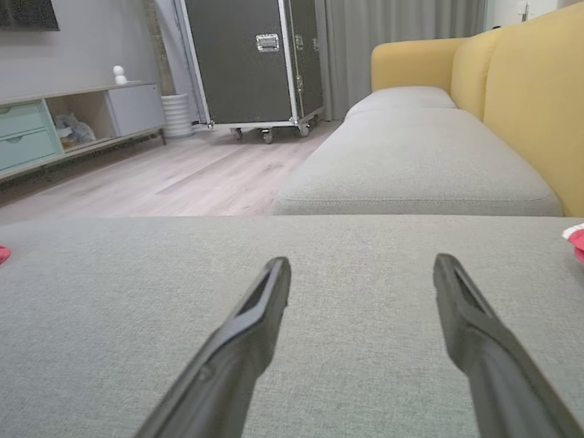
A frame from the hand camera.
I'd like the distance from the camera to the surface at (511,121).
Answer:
1.00 m
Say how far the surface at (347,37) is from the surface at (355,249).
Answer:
3.57 m
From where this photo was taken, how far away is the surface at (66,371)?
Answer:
0.27 m
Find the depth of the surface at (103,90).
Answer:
2.66 m
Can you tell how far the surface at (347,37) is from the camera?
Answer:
3.43 m
